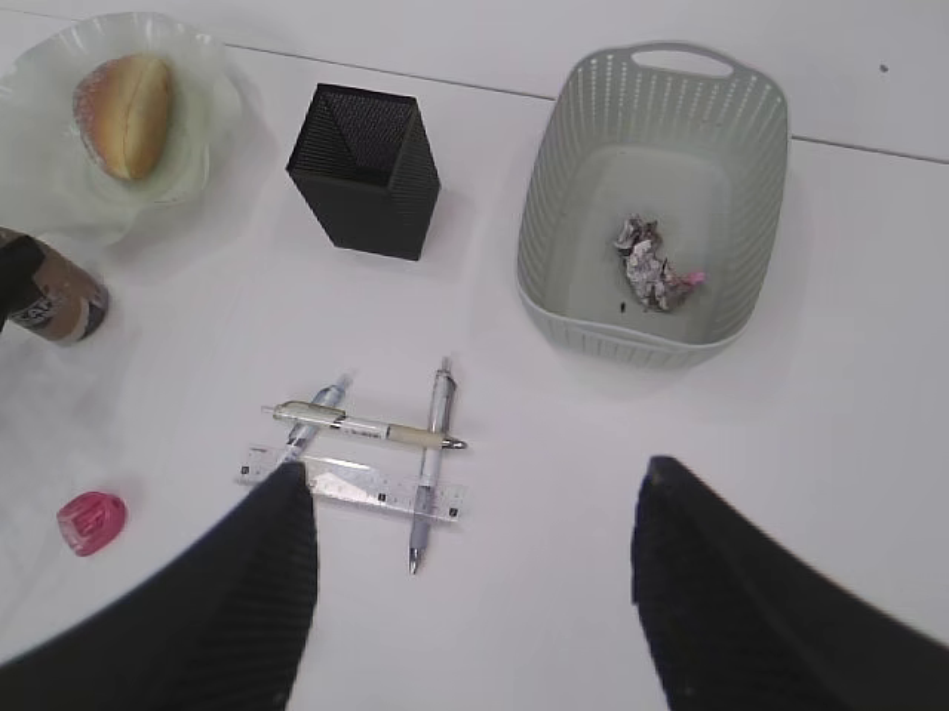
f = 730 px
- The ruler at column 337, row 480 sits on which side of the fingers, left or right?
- Left.
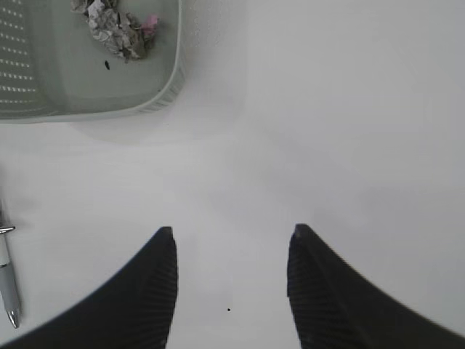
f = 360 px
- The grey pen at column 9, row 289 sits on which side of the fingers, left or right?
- Left.
